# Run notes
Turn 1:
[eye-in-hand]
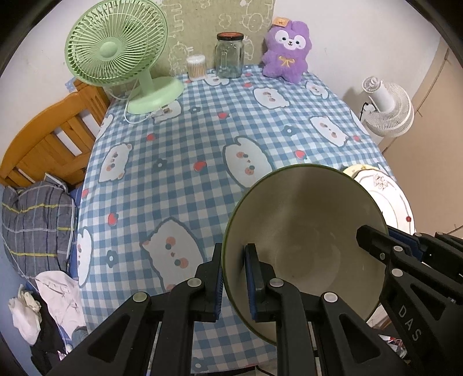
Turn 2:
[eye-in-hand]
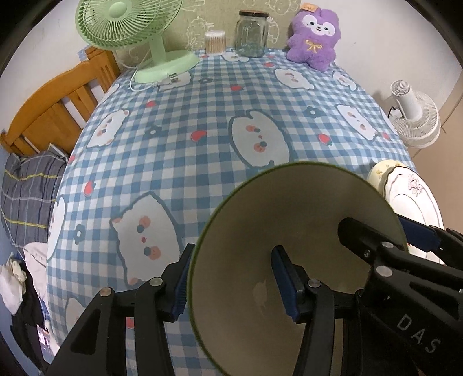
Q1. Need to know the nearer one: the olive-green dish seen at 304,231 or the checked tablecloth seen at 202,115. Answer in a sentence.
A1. Pretty sure it's the olive-green dish.

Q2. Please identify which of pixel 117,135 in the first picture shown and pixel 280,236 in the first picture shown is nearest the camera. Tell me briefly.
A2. Closer: pixel 280,236 in the first picture shown

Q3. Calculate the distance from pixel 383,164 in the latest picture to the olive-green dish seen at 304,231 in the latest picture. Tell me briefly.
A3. Roughly 17.6 centimetres.

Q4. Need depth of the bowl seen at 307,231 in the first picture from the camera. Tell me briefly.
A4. Estimated at 14.6 centimetres.

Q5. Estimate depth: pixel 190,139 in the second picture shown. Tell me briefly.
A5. Roughly 23.0 centimetres.

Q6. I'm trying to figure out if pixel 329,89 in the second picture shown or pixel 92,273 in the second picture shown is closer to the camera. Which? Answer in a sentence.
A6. Pixel 92,273 in the second picture shown is the nearer one.

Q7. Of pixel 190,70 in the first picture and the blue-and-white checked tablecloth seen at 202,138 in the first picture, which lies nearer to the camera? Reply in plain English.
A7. The blue-and-white checked tablecloth seen at 202,138 in the first picture, I think.

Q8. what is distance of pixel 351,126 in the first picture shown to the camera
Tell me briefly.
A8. Around 36.4 centimetres.

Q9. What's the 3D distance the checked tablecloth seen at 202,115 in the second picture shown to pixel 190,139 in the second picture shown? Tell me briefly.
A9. About 5.3 centimetres, straight-line.

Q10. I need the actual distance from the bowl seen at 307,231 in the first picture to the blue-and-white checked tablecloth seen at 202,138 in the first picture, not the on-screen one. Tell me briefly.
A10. Around 26.5 centimetres.

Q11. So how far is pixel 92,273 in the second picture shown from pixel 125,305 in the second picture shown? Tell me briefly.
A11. Straight line: 16.3 centimetres.

